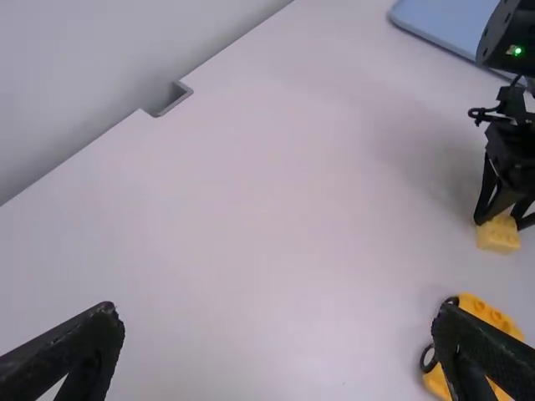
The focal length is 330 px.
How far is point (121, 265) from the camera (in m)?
0.311
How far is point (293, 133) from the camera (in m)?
0.406
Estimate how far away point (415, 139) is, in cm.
41.5
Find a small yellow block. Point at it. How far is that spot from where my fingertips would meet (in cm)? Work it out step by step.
Where the fingertips would meet: at (276, 322), depth ≈ 9.5 cm
Small yellow block: at (498, 236), depth ≈ 33.3 cm
Forward = object depth − fingertip depth = 33.3 − 9.5 = 23.8 cm
Right of the fingertips ≈ 23.0 cm
Down from the fingertips ≈ -0.1 cm
Straight-line distance = √(forward² + right² + down²) = √(23.8² + 23.0² + (-0.1)²) = 33.1 cm
